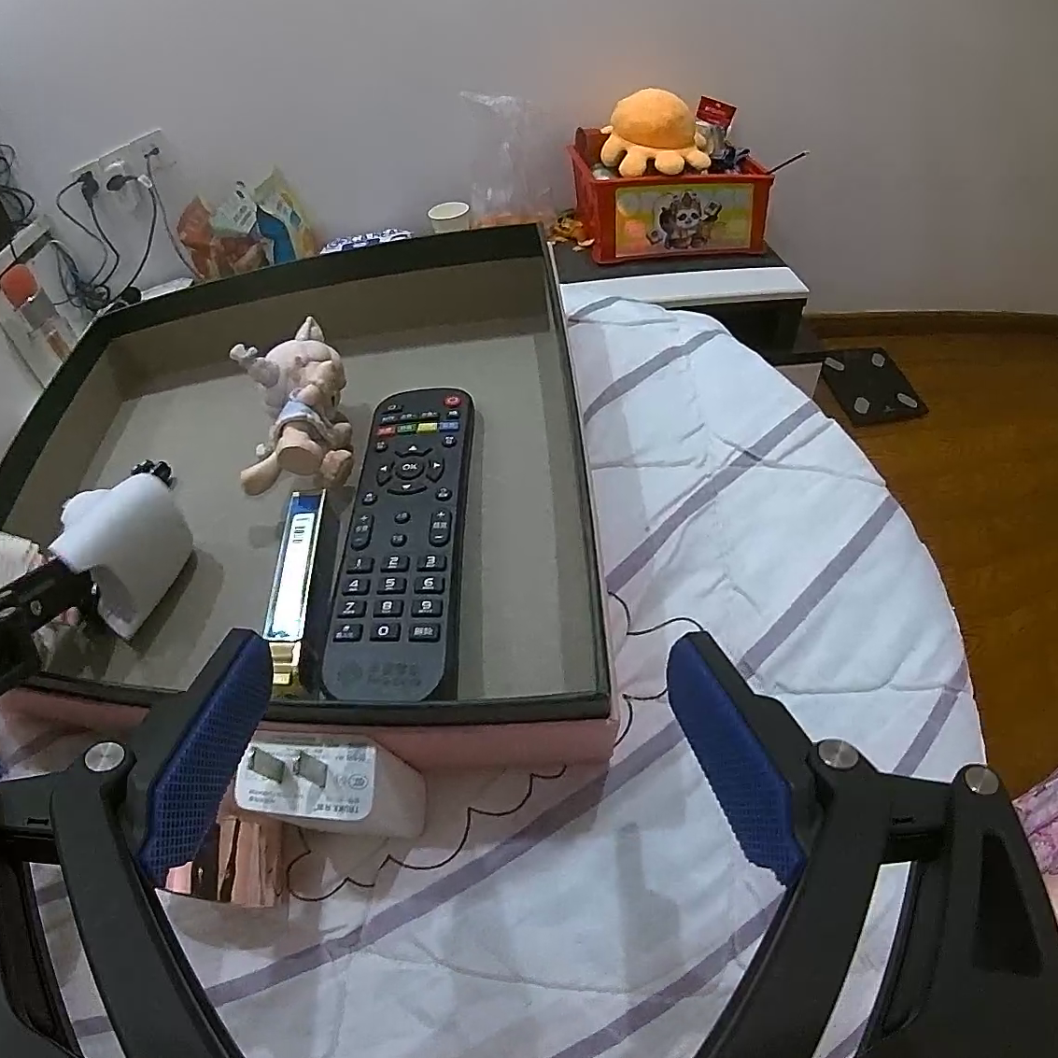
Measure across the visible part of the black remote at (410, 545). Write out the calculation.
Real span ≈ 4.2 cm
Opposite edges: (346, 541), (461, 549)
Span in pixels = √((461 - 346)² + (549 - 541)²) = 115 px
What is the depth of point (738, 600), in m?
0.18
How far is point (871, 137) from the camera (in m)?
0.87
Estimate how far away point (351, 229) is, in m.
1.08
